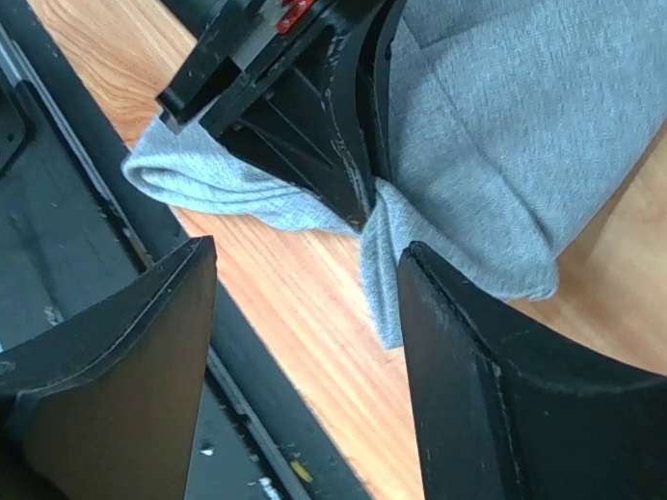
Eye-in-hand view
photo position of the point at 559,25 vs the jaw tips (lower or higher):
higher
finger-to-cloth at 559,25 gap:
17.2 centimeters
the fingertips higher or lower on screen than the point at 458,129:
lower
